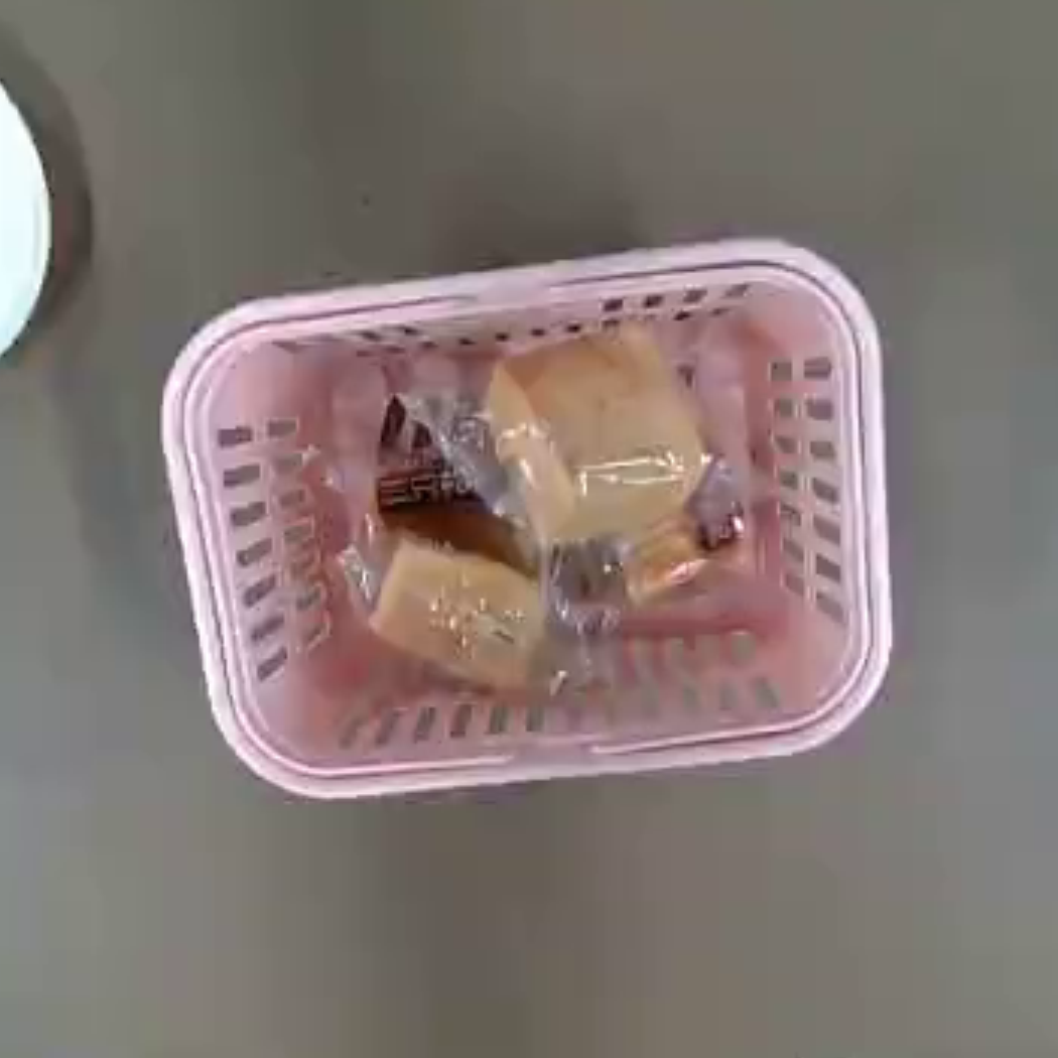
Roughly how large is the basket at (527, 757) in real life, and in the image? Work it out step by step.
Physical size ≈ 27.5 cm
Opposite edges: (187, 562), (884, 485)
Apparent size = √((884 - 187)² + (562 - 485)²) = 701 px
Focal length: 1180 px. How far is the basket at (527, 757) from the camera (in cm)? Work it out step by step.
Depth = focal length × physical size / apparent size = 1180 × 27.5 / 701 = 46.3 cm
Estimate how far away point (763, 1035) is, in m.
0.668
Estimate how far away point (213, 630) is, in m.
0.473
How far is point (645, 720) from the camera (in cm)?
49.3
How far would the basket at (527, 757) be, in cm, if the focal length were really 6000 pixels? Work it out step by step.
Depth = focal length × physical size / apparent size = 6000 × 27.5 / 701 = 235.4 cm
